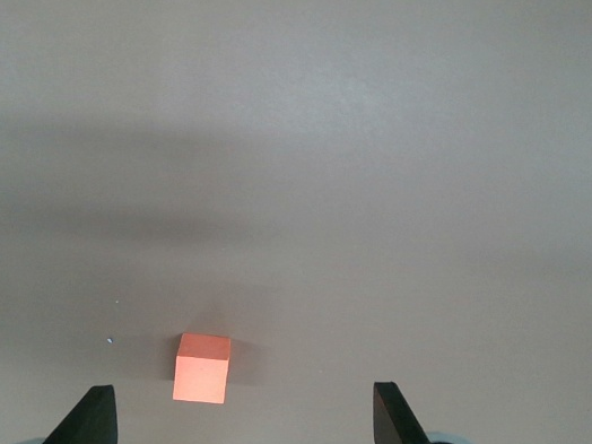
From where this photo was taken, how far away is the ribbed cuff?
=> I can't tell, because I don't see any ribbed cuff.
